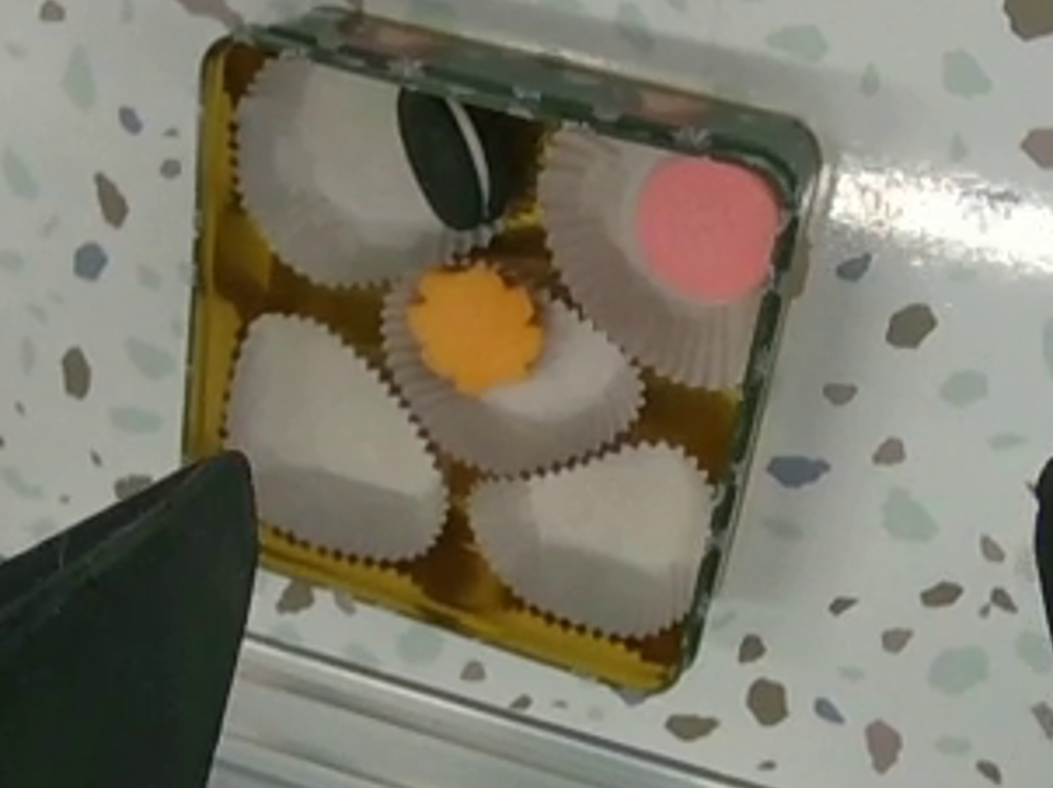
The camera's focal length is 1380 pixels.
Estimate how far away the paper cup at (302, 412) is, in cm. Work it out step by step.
Physical span ≈ 8.8 cm
Opposite edges: (251, 327), (391, 560)
Span in the image = sqrt((391 - 251)^2 + (560 - 327)^2) = 272 px
Distance from the camera = focal length * physical span / span in the image = 1380 * 8.8 / 272 = 44.6 cm
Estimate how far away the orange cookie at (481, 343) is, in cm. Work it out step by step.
Physical span ≈ 3.8 cm
Opposite edges: (455, 270), (496, 385)
Span in the image = sqrt((496 - 455)^2 + (385 - 270)^2) = 122 px
Distance from the camera = focal length * physical span / span in the image = 1380 * 3.8 / 122 = 43.0 cm
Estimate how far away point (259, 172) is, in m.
0.419
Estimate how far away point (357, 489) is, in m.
0.465
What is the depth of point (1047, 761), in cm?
44.6
